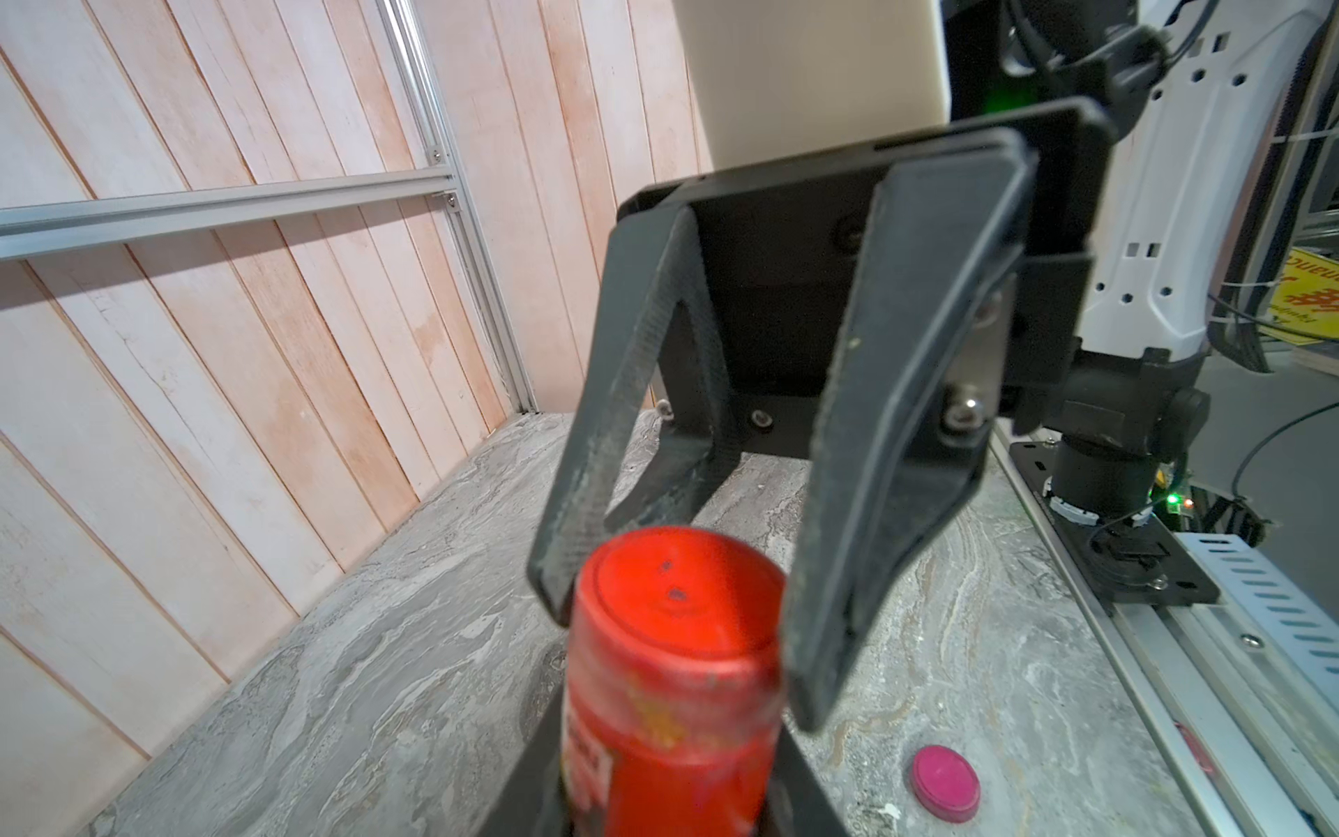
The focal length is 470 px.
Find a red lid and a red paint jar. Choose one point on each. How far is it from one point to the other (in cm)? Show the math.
Red lid: pixel (946, 782), depth: about 26.2 cm
Red paint jar: pixel (671, 614), depth: about 6.0 cm
Difference across the image: about 22.9 cm
Depth difference = 26.2 - 6.0 = 20.2 cm
Total distance = sqrt(difference across the image^2 + depth difference^2) = sqrt(22.9^2 + 20.2^2) = 30.5 cm
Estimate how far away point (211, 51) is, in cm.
45.2
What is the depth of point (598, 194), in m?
0.671
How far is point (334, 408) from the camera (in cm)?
55.0
